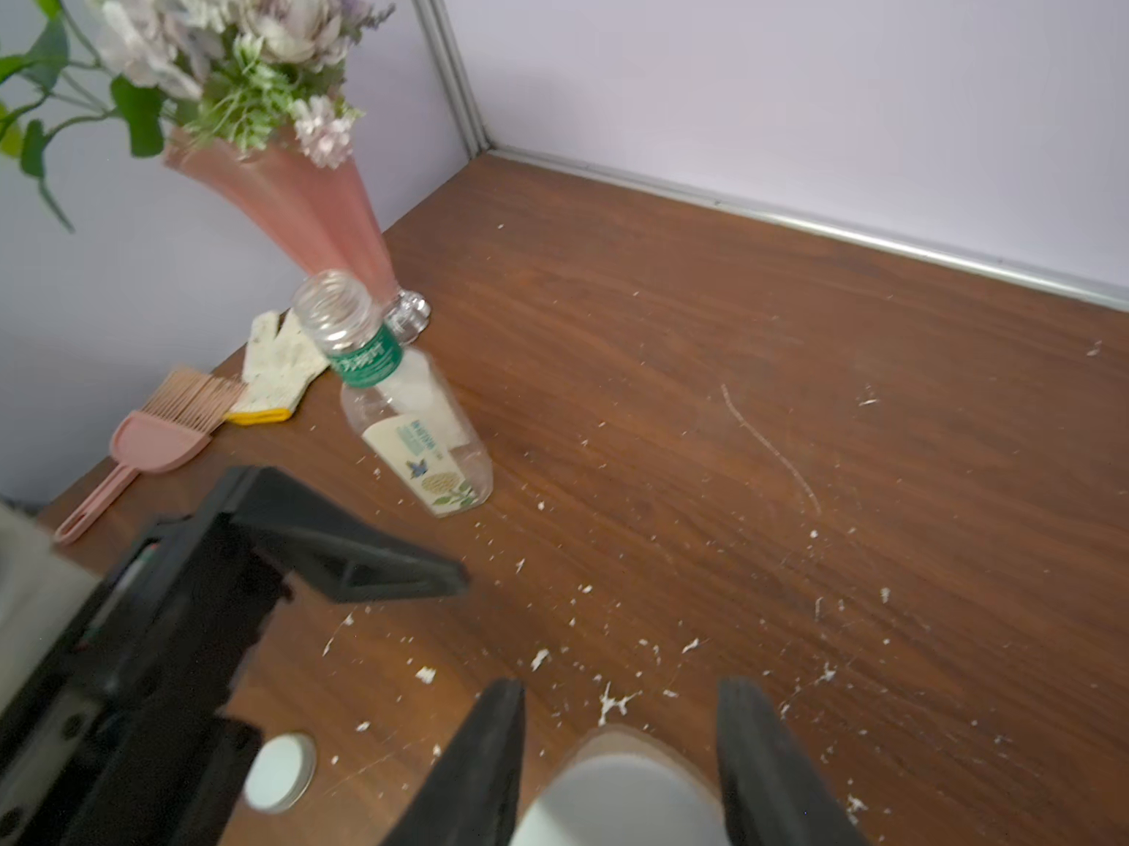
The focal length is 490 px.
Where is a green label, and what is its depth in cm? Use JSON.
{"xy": [363, 367], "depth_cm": 30.0}
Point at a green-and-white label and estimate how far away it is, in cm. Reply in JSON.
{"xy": [402, 440], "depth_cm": 33.7}
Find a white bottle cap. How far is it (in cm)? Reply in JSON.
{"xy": [280, 775], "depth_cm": 32.3}
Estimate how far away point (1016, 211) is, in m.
0.453
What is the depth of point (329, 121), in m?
0.347
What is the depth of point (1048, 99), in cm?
39.2
